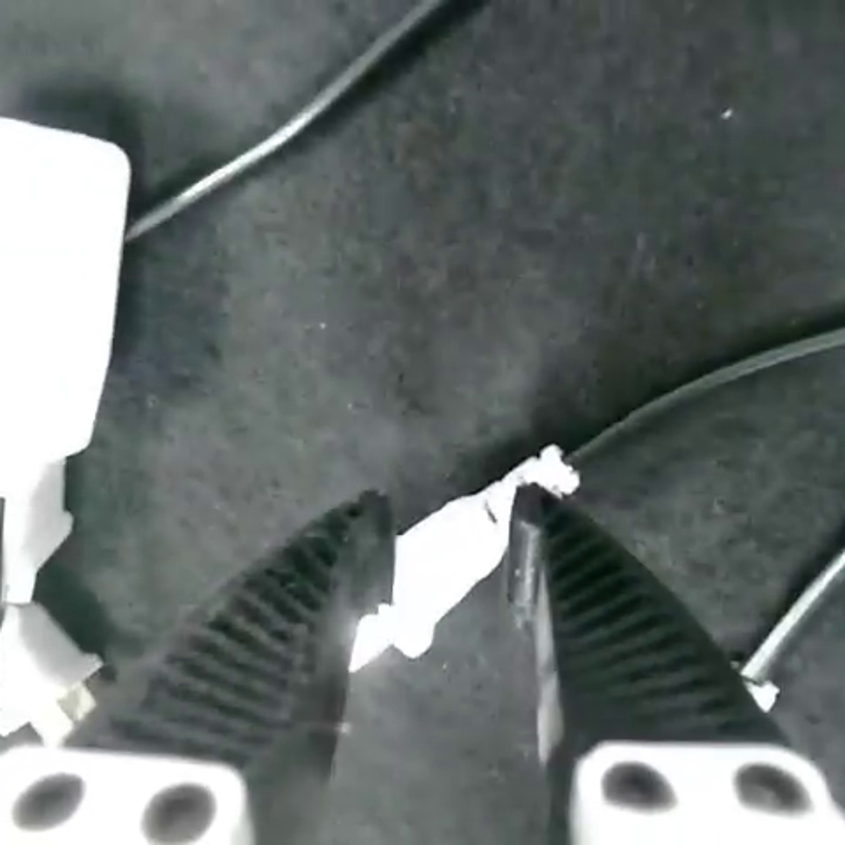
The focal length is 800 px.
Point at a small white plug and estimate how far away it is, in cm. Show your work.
Pixel: (451, 560)
Edge pixels: (417, 523), (479, 581)
Size in the image = √((479 − 417)² + (581 − 523)²) = 85 px
Actual size ≈ 1.4 cm
Depth = focal length × actual size / size in the image = 800 × 1.4 / 85 = 13.2 cm
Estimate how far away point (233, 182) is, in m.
0.123
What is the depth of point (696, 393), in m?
0.120
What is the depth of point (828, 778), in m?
0.143
